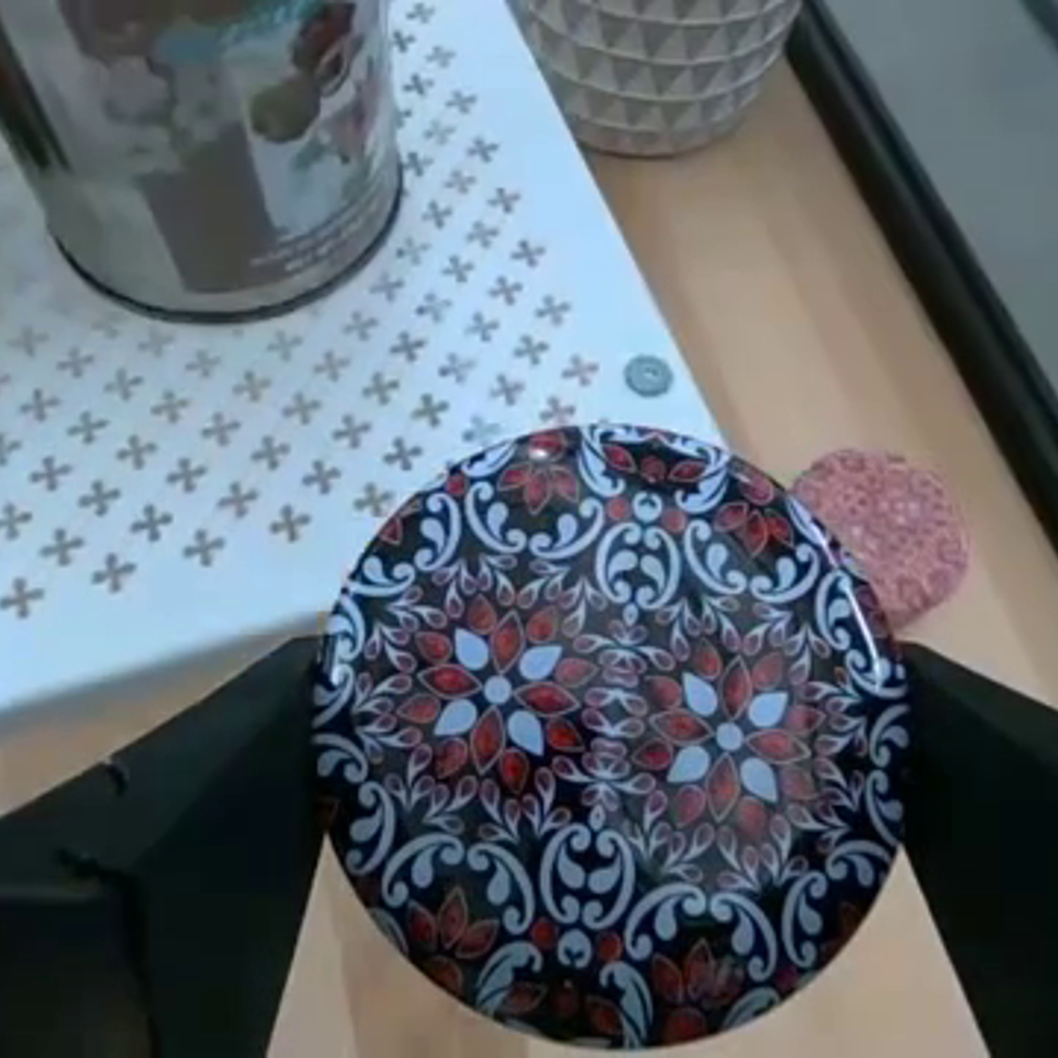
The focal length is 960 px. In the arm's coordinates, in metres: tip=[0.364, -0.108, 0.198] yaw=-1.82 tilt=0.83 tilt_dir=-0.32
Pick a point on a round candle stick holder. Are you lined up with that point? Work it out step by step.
Round candle stick holder: at (601, 733)
Where the gripper would land if lowered straight down: (615, 690)
Gap right in the image ≈ -0.005 m
Gap up in the image ≈ -0.009 m
Image right, in the arm's axes = (cos(yaw), sin(yaw)) = (cos(-1.82), sin(-1.82)) = (-0.247, -0.969)
Image up, in the arm's axes = (-sin(yaw), cos(yaw)) = (0.969, -0.247)
Move = gap right × image right + gap up × image up = -0.005 × (-0.247, -0.969) + (-0.009) × (0.969, -0.247) = (-0.007, 0.007) m
New position = tip + move = (0.364, -0.108) + (-0.007, 0.007) = (0.357, -0.101) m
Distance to move = √((-0.007)² + 0.007²) = 0.010 m
Lined up (within 0.02 m)? 0.010 < 0.02, so yes
